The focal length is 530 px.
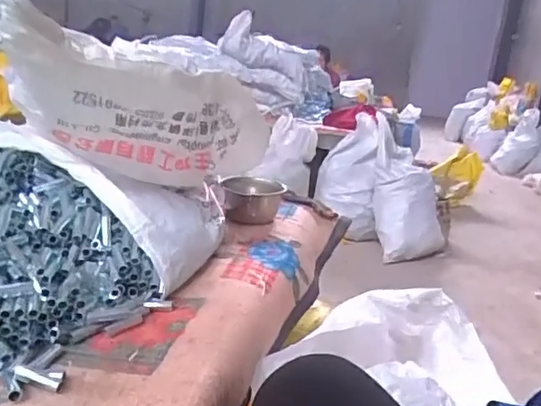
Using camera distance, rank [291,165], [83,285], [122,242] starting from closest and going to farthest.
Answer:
[83,285]
[122,242]
[291,165]

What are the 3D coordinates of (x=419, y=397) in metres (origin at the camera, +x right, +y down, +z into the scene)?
(0.174, 0.227, 0.618)

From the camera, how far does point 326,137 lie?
2.554m

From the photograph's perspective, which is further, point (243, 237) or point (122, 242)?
point (243, 237)

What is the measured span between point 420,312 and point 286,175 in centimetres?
174.5

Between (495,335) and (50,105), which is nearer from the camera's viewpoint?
(50,105)

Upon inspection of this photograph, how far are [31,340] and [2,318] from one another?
0.115ft

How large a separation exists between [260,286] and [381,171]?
1.861 m

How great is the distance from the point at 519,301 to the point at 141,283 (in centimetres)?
185.1

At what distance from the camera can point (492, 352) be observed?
5.367ft

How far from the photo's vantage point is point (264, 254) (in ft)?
2.672

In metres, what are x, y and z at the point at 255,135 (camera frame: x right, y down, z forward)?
(-0.023, -0.103, 0.801)

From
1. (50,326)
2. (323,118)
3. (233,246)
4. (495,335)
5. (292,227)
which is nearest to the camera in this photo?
(50,326)

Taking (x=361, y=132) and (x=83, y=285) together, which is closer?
(x=83, y=285)

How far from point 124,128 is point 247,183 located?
40.8cm

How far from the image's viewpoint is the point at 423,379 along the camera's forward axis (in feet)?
2.053

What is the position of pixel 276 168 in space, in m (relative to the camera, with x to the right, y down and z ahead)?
(0.025, -0.159, 2.422)

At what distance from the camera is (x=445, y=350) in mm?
788

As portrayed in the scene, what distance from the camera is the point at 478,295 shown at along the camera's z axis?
2080 mm

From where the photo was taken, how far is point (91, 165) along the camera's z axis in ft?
2.260

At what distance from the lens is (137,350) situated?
0.529 m

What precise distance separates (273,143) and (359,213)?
1.695 ft

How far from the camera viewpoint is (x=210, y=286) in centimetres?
67.8
